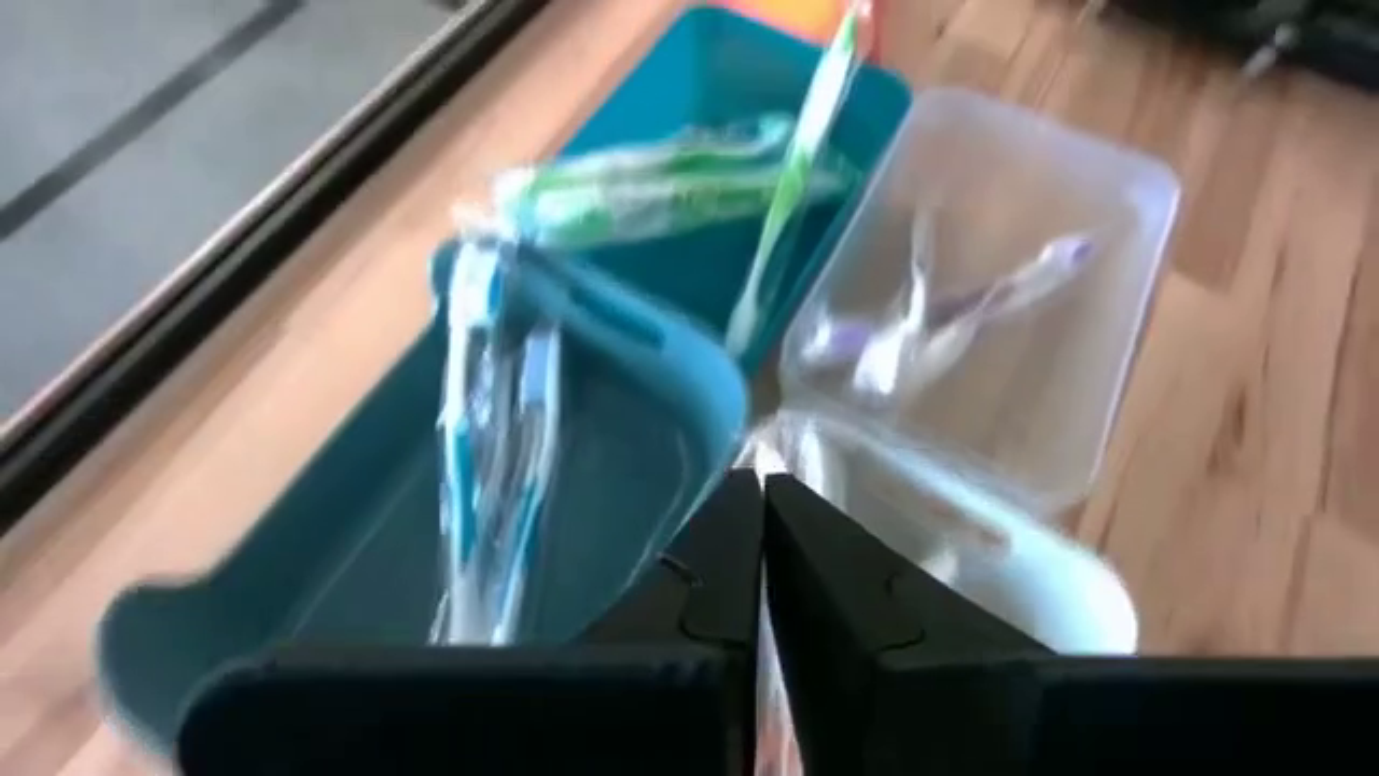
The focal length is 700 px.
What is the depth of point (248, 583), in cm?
25.6
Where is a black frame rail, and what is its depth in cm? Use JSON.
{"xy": [65, 423], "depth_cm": 30.3}
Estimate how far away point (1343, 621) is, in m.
0.298
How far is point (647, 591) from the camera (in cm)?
6.8
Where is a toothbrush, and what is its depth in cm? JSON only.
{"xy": [834, 72], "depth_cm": 33.0}
